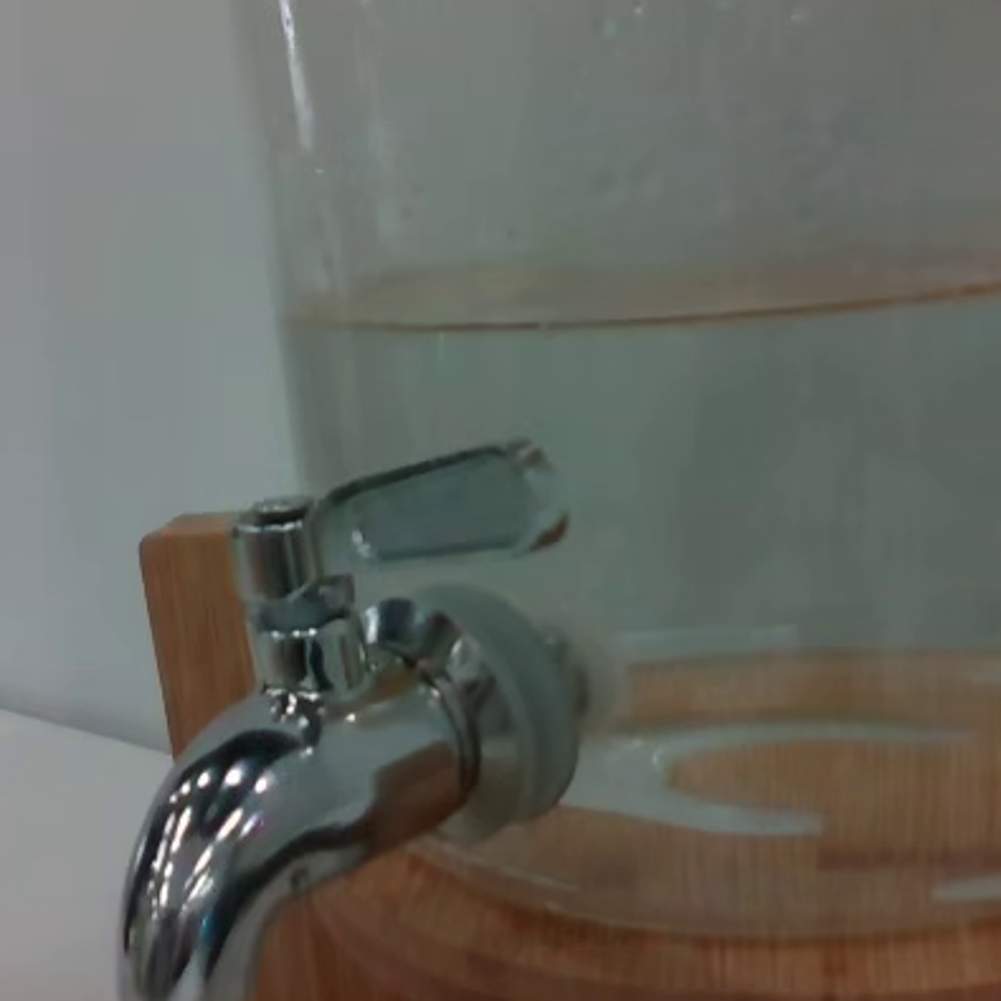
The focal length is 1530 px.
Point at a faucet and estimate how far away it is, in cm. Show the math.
Position in the image: (348, 723)
Edges: (236, 704), (553, 805)
Span in the image = sqrt((553 - 236)**2 + (805 - 704)**2) = 333 px
Physical span ~ 4.3 cm
Distance = focal length * physical span / span in the image = 1530 * 4.3 / 333 = 19.8 cm
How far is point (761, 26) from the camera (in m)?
0.17
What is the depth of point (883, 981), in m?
0.18
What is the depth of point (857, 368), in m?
0.18
